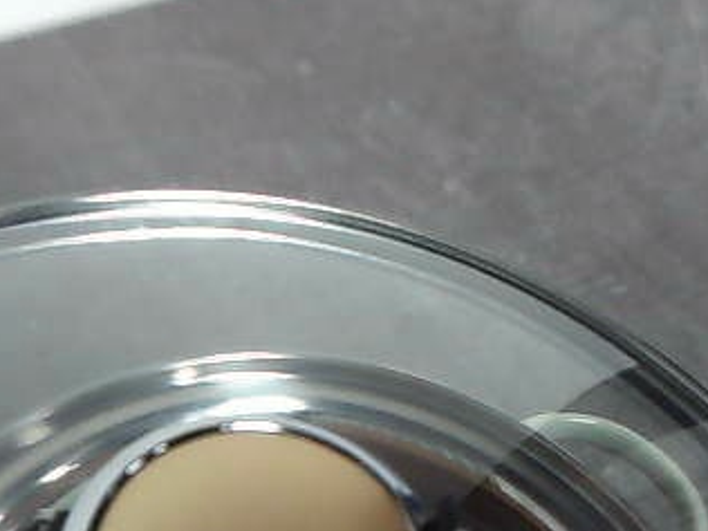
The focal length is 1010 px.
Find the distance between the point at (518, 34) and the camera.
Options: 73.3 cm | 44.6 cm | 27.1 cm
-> 73.3 cm
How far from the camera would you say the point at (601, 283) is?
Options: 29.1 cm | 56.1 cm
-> 56.1 cm
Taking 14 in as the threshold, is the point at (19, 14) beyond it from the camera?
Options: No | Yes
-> Yes
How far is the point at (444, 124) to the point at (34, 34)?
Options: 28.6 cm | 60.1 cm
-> 28.6 cm
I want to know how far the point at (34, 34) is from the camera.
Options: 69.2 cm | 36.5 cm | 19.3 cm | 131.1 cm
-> 69.2 cm
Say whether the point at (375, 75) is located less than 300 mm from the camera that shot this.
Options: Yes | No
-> No
